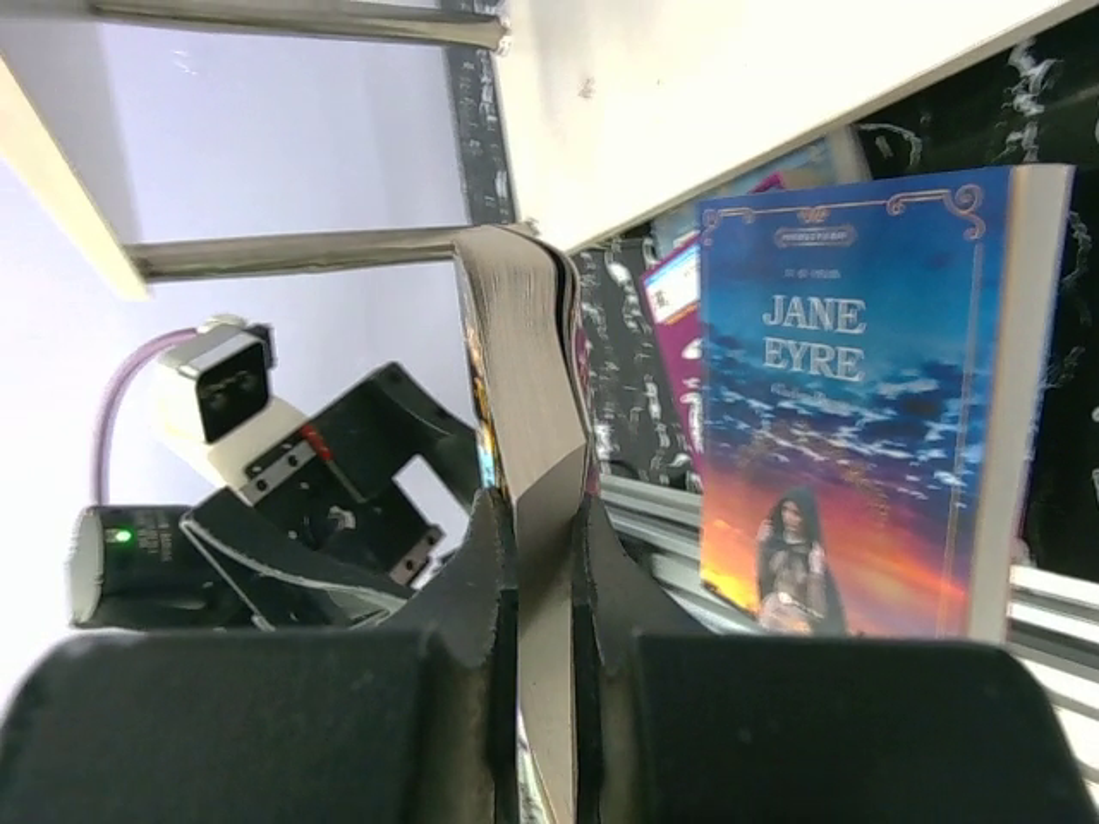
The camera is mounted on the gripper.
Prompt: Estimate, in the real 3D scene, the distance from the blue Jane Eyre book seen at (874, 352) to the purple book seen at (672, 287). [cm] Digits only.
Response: 16.0

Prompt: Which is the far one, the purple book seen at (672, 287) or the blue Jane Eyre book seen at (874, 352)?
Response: purple book

